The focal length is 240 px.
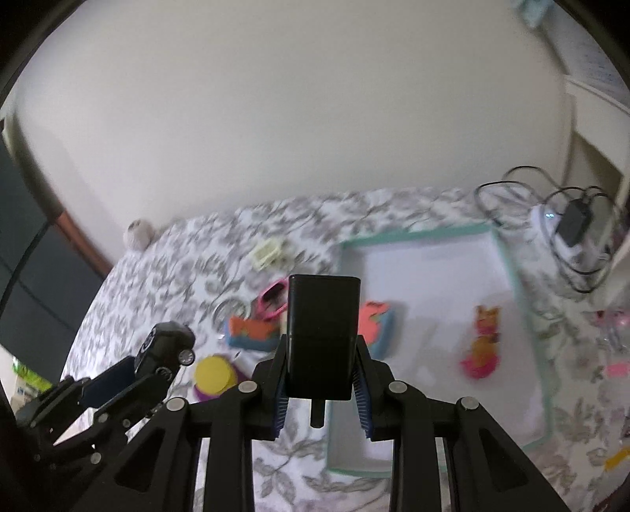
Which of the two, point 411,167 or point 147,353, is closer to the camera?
point 147,353

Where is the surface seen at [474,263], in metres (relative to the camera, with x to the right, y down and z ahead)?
(0.210, -0.020, 0.280)

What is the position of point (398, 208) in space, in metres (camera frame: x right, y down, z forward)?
(0.137, -0.120, 0.394)

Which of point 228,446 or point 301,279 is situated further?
point 301,279

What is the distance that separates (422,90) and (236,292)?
478mm

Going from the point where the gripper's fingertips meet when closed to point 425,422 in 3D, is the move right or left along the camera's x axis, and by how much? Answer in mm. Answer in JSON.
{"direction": "right", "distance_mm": 31}

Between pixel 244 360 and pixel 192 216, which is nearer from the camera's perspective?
pixel 244 360

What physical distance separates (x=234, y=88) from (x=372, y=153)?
0.316 m

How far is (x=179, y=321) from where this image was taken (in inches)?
14.75

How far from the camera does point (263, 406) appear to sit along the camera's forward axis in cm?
7.1

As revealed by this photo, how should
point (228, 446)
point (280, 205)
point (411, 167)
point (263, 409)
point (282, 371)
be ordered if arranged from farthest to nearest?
point (280, 205)
point (411, 167)
point (282, 371)
point (263, 409)
point (228, 446)

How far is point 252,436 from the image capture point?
0.065m

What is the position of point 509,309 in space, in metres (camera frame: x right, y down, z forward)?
(0.230, 0.038, 0.226)

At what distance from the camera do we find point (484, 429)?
5.1cm

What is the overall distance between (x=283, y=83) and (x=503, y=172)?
0.474 metres

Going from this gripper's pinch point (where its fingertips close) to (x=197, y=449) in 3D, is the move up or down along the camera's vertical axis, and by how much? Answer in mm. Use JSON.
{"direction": "down", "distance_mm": 22}

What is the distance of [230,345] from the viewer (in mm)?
250

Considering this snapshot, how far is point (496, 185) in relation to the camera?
1.186 feet

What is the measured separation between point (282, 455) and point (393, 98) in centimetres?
54.9

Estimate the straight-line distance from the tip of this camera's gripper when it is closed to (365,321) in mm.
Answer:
140

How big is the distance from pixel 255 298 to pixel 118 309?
1.467ft

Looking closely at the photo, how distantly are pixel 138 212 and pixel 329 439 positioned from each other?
0.940 metres

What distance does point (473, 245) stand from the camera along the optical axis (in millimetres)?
296

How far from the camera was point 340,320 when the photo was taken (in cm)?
9.1

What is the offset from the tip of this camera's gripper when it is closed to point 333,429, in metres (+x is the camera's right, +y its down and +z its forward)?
(0.013, 0.118, 0.083)

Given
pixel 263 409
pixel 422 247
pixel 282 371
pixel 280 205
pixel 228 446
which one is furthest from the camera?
pixel 280 205

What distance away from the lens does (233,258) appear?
0.438 metres
